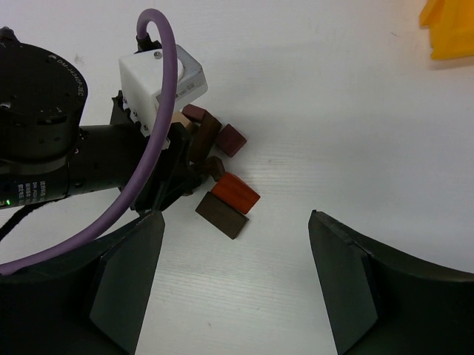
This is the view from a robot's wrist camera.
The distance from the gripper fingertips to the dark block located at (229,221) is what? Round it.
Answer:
around 0.20 meters
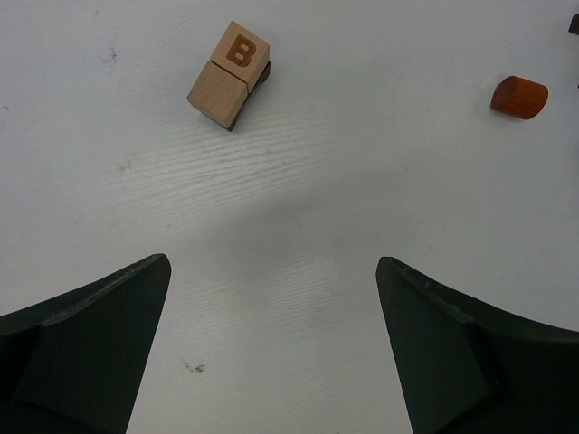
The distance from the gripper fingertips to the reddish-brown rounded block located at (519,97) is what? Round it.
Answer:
around 0.26 meters
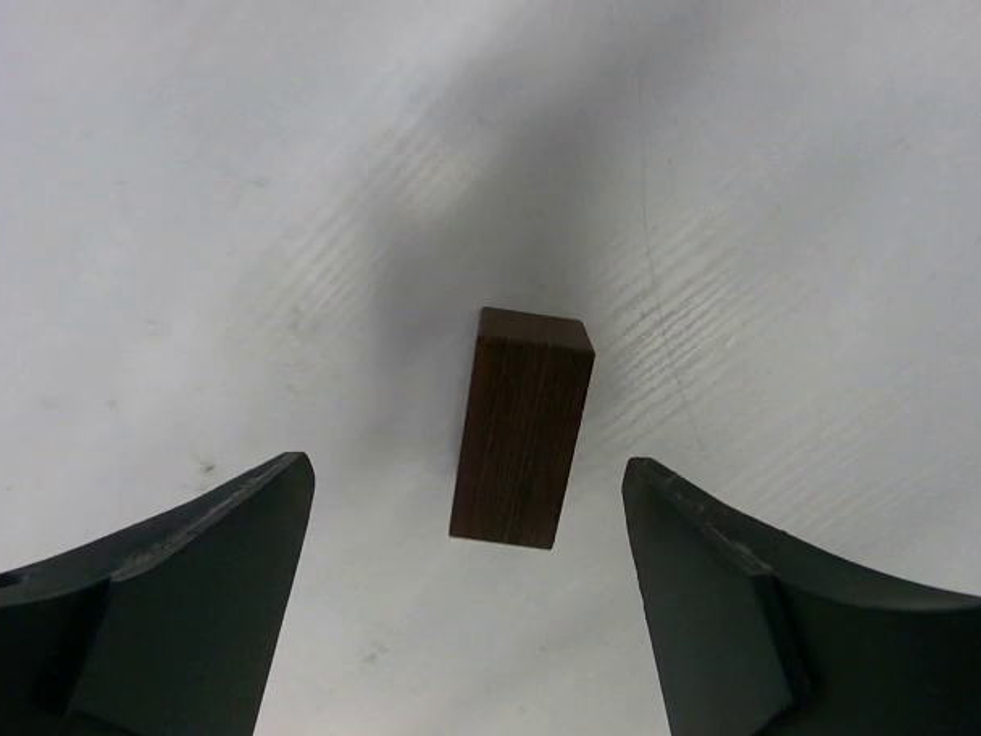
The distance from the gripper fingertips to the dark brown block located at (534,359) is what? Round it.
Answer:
around 0.03 meters
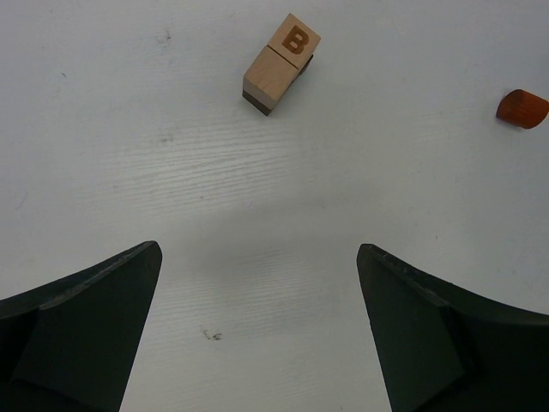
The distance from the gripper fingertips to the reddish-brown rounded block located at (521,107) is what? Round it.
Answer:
around 0.30 meters
